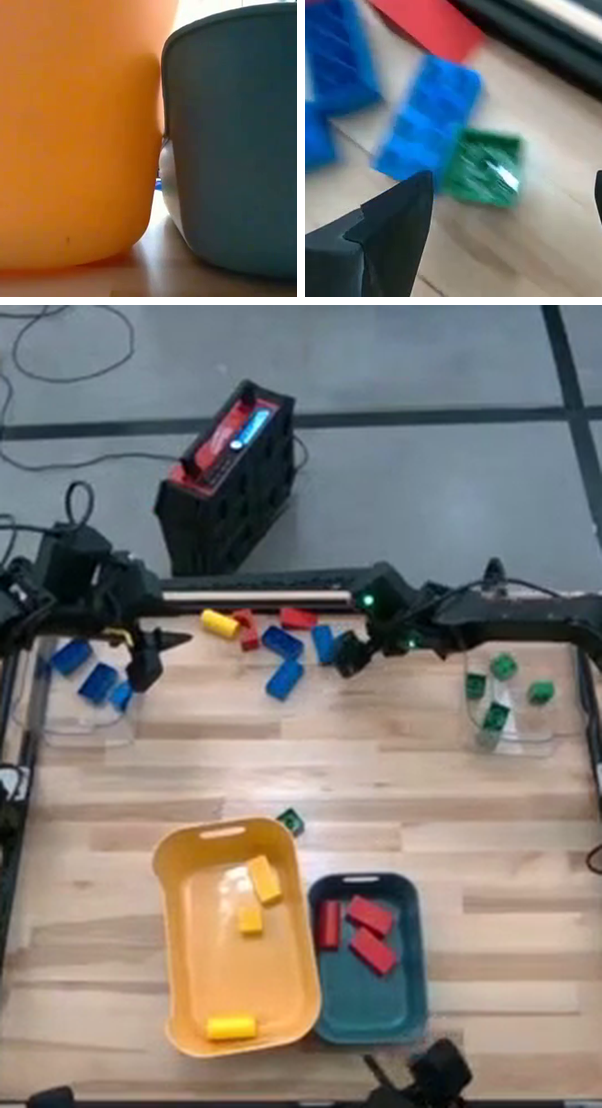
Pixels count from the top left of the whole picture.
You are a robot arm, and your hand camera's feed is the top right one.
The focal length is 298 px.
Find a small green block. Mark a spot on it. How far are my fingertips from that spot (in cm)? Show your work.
Where the fingertips would meet: pixel (513, 183), depth ≈ 10.9 cm
Small green block: pixel (483, 166), depth ≈ 13.5 cm
Forward = object depth - fingertip depth = 13.5 - 10.9 = 2.6 cm
Right of the fingertips ≈ -1.1 cm
Down from the fingertips ≈ -0.3 cm
Total distance = √(forward² + right² + down²) = √(2.6² + (-1.1)² + (-0.3)²) = 2.8 cm
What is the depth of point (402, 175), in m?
0.138
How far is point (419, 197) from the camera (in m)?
0.088
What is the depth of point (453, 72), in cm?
14.9
